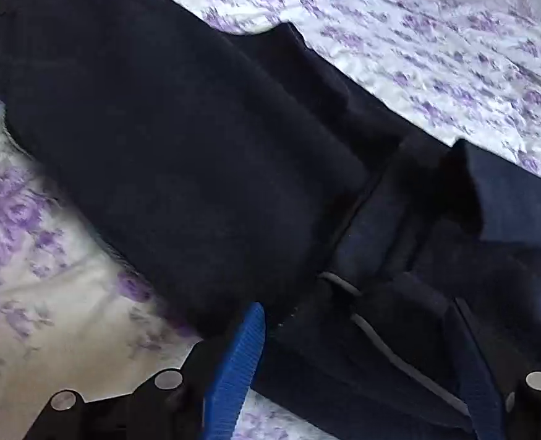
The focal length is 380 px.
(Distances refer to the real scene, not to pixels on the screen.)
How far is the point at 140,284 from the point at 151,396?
0.073 m

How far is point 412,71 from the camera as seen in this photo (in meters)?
0.418

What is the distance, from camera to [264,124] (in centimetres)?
18.7

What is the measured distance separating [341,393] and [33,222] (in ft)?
0.475

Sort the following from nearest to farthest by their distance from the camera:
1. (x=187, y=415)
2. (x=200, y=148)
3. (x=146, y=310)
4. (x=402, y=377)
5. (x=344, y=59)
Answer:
(x=187, y=415) → (x=402, y=377) → (x=146, y=310) → (x=200, y=148) → (x=344, y=59)

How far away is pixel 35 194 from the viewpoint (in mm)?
159

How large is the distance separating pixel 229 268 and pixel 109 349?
5.5 centimetres

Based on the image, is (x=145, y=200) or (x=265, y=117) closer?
(x=145, y=200)

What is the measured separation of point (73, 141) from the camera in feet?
0.535

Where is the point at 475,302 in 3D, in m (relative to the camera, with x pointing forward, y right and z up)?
(0.120, 0.072, -0.030)

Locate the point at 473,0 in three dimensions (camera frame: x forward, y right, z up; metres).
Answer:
(0.657, 0.427, 0.495)

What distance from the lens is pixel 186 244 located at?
14.6cm

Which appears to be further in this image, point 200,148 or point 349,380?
point 200,148

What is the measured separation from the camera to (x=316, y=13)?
496 mm

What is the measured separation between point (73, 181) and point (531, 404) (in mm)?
179

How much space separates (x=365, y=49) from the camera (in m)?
0.436

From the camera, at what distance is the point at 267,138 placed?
0.182 meters

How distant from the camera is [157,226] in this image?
14.8 centimetres

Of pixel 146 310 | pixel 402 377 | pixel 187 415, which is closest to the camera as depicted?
pixel 187 415

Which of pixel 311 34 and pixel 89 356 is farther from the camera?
pixel 311 34

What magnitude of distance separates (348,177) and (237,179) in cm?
5.0

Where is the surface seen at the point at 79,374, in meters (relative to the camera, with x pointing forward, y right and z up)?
(0.111, -0.068, -0.051)

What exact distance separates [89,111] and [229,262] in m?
0.109
